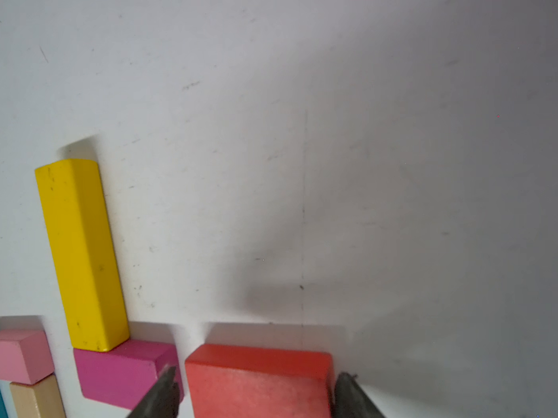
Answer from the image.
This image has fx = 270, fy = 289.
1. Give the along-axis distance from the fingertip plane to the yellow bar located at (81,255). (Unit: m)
0.050 m forward.
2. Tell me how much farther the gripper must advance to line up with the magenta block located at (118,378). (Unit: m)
0.029 m.
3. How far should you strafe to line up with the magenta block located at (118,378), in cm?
About 7.1 cm left.
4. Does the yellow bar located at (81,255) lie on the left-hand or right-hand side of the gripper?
I'd say left.
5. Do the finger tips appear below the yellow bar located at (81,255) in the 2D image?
Yes.
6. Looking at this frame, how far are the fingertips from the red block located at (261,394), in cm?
Roughly 0.6 cm.
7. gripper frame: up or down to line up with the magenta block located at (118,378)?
Move the gripper down.
